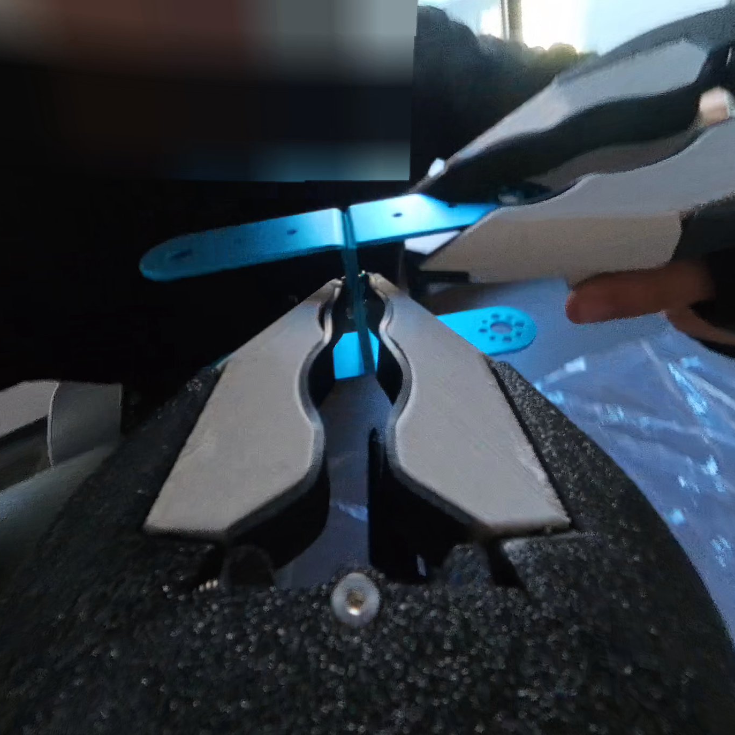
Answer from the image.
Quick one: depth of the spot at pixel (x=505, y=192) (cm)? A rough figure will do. 14
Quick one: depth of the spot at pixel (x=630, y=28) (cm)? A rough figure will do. 186
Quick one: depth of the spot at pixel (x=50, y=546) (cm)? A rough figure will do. 6
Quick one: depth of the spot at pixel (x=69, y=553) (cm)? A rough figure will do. 6
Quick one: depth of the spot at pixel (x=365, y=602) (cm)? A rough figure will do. 6
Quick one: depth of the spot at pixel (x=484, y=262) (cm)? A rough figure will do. 12
